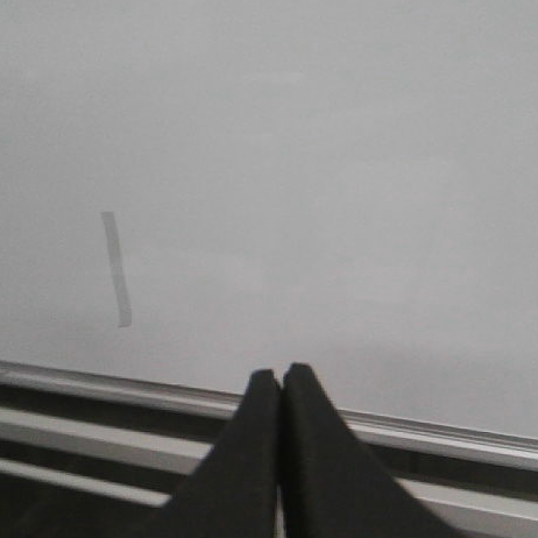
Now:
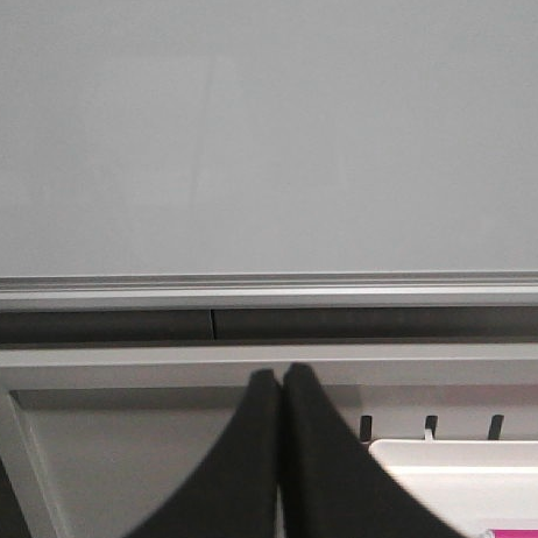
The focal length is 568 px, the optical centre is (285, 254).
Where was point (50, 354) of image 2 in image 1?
hidden
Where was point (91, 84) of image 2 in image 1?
[374, 266]
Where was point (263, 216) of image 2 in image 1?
[511, 382]
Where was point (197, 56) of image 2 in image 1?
[465, 251]
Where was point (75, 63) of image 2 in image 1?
[364, 250]
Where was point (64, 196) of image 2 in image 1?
[338, 345]
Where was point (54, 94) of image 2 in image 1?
[343, 271]
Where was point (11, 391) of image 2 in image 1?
hidden
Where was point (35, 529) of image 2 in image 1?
out of view
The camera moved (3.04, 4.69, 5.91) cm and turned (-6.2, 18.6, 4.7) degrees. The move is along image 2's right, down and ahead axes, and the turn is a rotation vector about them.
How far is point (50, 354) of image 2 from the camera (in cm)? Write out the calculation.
Same point in image 1: hidden, so can't triangulate
Estimated depth ≈ 32.9 cm
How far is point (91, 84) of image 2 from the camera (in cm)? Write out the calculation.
Same point in image 1: (374, 266)
Lens distortion: small
Without the rotation = (374, 266) rotated by (6.2, -18.6, -4.7) degrees = (186, 204)
Disparity in y = 204 − 84 = 120 px
Pixels from centre = 204 − 254 = -50 px
Depth = (focal length × move down − pixels from centre × move ahead) ÷ disparity = (568 × 4.69 − (-50) × 5.91) ÷ 120 = (2663.92 − (-295.5)) ÷ 120 = 2959.42 ÷ 120 = 24.7 cm
